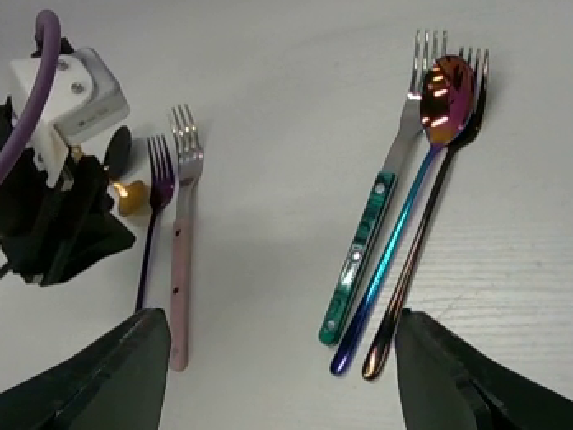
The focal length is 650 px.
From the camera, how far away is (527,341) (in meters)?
0.339

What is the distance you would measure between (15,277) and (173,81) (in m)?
0.232

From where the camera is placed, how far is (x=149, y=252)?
51.0cm

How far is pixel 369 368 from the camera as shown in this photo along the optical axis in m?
0.376

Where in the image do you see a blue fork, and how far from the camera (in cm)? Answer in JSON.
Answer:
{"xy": [381, 274], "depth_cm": 39.4}

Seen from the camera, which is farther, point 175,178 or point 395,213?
point 175,178

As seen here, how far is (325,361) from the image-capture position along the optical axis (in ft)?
1.300

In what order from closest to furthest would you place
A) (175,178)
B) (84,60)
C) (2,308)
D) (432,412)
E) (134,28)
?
(432,412), (84,60), (175,178), (2,308), (134,28)

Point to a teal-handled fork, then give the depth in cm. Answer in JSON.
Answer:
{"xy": [372, 226], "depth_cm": 40.4}

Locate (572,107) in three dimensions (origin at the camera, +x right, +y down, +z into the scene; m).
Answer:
(0.164, -0.061, 0.375)

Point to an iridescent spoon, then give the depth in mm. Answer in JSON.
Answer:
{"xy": [450, 104], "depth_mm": 395}

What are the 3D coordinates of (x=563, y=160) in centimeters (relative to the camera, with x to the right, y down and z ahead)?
(15.6, -3.0, 36.5)

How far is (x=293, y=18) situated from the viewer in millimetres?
527

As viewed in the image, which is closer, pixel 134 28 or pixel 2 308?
pixel 2 308

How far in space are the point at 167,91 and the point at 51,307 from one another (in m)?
0.213

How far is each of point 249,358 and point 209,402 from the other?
4.0 cm

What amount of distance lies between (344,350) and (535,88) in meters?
0.194

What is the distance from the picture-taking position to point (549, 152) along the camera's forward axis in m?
0.372

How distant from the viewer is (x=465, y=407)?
0.090 meters

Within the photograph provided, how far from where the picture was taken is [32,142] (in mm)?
365
